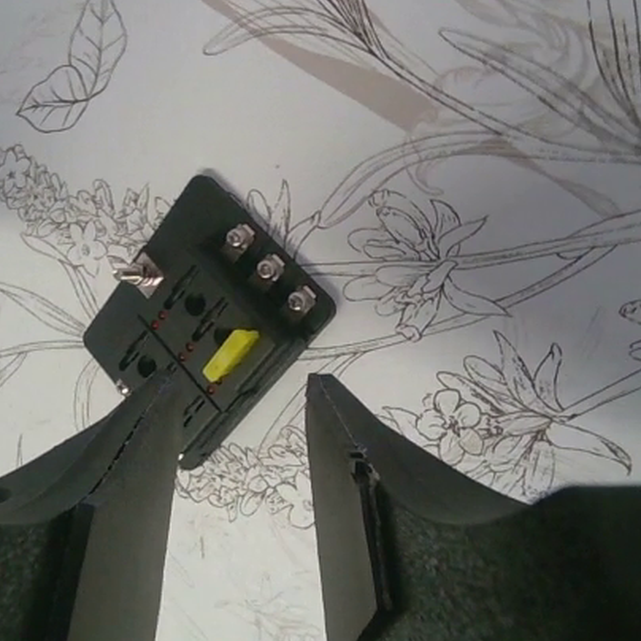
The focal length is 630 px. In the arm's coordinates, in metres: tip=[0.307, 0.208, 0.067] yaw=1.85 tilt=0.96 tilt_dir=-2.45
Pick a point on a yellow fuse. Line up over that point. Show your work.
Yellow fuse: pixel (241, 340)
Where the gripper would land: (331, 361)
Offset right in the image ≈ -0.017 m
Offset up in the image ≈ 0.008 m
Image right, in the arm's axes = (cos(yaw), sin(yaw)) = (cos(1.85), sin(1.85)) = (-0.276, 0.961)
Image up, in the arm's axes = (-sin(yaw), cos(yaw)) = (-0.961, -0.276)
Move = offset right · image right + offset up · image up = -0.017 · (-0.276, 0.961) + 0.008 · (-0.961, -0.276) = (-0.003, -0.019) m
Target = tip + move = (0.307, 0.208) + (-0.003, -0.019) = (0.304, 0.189) m
Distance to move = √((-0.003)² + (-0.019)²) = 0.019 m
Lined up before the move (within 0.02 m)? 0.019 < 0.02, so yes
